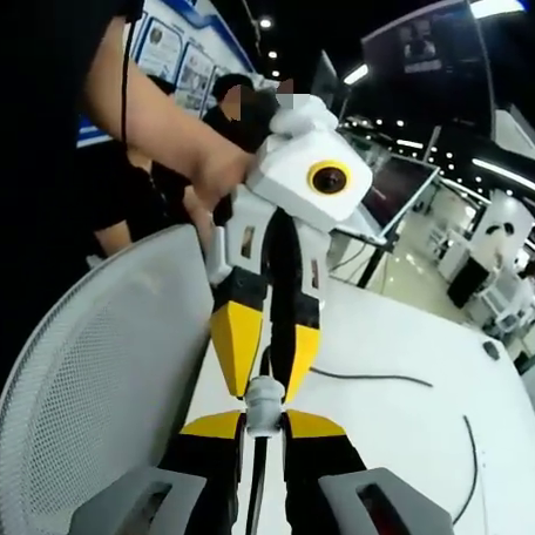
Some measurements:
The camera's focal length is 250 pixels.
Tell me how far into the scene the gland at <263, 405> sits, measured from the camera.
Approximately 11.3 cm.
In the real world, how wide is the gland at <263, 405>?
Around 1.7 cm across.
